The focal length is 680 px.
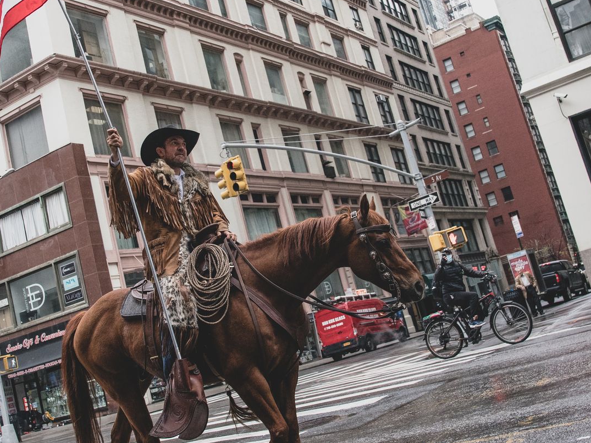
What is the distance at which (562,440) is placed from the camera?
16.3 ft

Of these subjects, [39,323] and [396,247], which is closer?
[396,247]

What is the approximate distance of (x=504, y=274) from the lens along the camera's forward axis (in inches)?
2708

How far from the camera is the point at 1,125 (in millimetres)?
34127

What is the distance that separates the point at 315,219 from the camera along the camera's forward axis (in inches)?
242

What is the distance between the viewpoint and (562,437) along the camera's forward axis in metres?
5.06

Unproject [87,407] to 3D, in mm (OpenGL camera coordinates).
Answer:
(-2052, -1834, -6693)

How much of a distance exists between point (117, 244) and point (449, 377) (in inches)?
964

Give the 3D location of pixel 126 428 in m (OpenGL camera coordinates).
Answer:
(-1.61, -1.97, -6.44)

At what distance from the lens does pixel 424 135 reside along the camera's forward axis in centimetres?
6242

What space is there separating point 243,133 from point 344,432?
3546cm

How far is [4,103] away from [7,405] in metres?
14.8

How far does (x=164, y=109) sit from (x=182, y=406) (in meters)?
33.7

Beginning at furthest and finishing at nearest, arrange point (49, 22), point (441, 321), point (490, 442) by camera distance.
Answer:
point (49, 22)
point (441, 321)
point (490, 442)

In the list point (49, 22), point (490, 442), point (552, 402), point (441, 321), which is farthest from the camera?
point (49, 22)

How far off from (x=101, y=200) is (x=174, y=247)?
90.0 feet

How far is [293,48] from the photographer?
48545 millimetres

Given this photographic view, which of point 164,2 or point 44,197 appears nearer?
point 44,197

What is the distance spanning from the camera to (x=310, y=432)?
28.1 ft

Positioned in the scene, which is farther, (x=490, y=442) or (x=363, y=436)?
(x=363, y=436)

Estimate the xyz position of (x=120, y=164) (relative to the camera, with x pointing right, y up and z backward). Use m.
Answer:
(-1.60, 0.52, -6.13)

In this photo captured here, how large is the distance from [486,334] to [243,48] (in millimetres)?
30640

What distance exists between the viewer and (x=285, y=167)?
143 feet
